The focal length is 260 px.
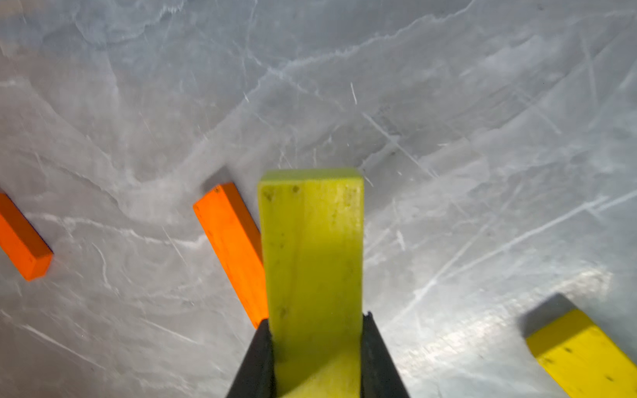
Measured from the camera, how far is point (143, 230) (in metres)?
0.22

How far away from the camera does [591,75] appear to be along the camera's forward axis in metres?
0.11

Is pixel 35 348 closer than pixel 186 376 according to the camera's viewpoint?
No

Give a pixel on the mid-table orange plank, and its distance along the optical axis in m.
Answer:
[235, 251], 0.173 m

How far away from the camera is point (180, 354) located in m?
0.23

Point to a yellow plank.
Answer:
[310,239]

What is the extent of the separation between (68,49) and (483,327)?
14.11 inches

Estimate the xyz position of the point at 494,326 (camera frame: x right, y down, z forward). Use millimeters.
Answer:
(96, 64, 144)

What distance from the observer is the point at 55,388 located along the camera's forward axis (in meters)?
0.29

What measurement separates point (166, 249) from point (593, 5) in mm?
289

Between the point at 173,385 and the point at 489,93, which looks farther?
the point at 173,385

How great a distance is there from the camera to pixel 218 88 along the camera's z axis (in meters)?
0.17

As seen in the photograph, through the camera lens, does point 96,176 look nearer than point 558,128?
No

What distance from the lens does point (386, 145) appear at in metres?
0.15

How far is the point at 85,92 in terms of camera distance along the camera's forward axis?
0.705 ft

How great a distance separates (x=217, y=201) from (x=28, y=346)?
325 mm

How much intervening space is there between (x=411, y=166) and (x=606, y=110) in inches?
3.40

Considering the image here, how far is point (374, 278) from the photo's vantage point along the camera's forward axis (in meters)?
0.16

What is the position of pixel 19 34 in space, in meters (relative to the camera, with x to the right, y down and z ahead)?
(-0.271, -0.139, 0.230)
